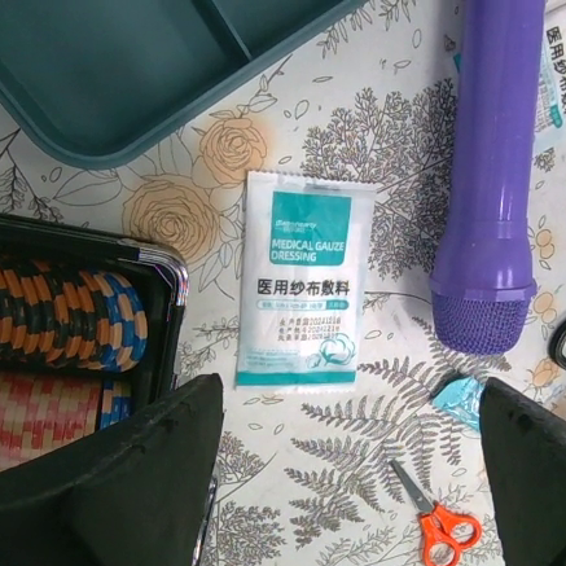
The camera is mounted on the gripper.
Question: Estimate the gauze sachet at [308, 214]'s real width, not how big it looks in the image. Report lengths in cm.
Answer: 5.7 centimeters

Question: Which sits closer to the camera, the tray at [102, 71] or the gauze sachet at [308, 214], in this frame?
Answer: the tray

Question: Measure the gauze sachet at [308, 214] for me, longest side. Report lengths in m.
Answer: 0.101 meters

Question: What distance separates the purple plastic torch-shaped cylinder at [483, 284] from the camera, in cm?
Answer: 24.0 centimeters

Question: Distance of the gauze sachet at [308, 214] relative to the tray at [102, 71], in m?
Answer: 0.097 meters

